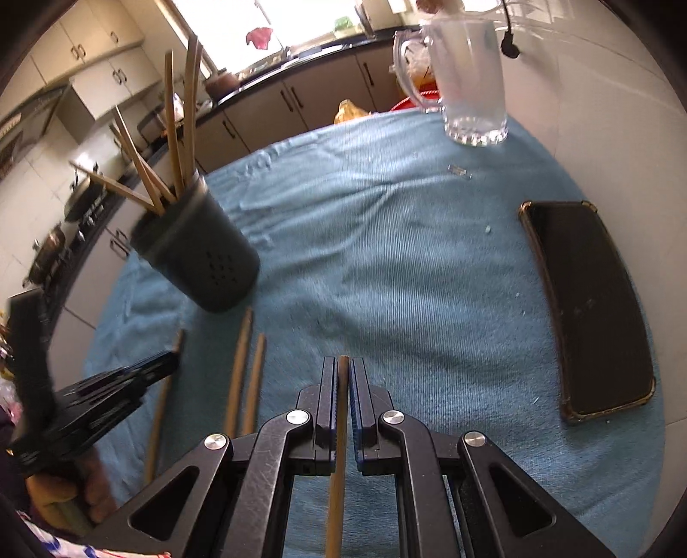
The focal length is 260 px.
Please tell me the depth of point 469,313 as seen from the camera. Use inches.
5.7 in
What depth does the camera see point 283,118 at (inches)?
44.0 in
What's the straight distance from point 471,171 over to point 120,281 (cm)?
57.0 cm
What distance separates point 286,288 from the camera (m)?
0.207 m
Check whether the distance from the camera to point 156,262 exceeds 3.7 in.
Yes
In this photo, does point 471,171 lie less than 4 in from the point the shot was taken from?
No
